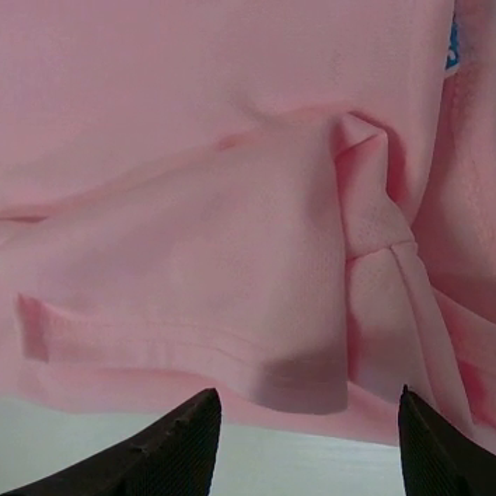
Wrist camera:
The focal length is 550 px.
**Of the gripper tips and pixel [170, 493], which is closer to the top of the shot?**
The gripper tips.

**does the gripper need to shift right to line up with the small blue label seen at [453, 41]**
Yes.

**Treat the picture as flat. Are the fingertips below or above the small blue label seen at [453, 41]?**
Below.

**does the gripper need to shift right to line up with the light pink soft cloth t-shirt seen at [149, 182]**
No.

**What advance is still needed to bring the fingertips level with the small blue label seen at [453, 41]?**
0.069 m.

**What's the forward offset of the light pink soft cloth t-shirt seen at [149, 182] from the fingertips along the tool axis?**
0.083 m.

